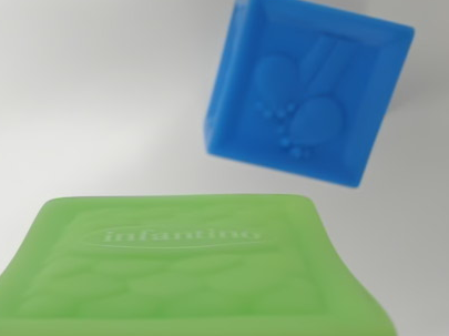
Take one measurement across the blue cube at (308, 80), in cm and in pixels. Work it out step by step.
Actual size ≈ 5.4 cm
Edge pixels: (286, 170), (327, 7)
Size in pixels = √((327 − 286)² + (170 − 7)²) = 168 px
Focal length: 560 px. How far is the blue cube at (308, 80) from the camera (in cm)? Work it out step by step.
Depth = focal length × actual size / size in pixels = 560 × 5.4 / 168 = 18.0 cm
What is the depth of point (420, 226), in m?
0.251
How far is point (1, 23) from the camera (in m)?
0.228
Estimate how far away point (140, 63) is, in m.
0.233
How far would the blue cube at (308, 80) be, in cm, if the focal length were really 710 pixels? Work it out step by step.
Depth = focal length × actual size / size in pixels = 710 × 5.4 / 168 = 22.8 cm
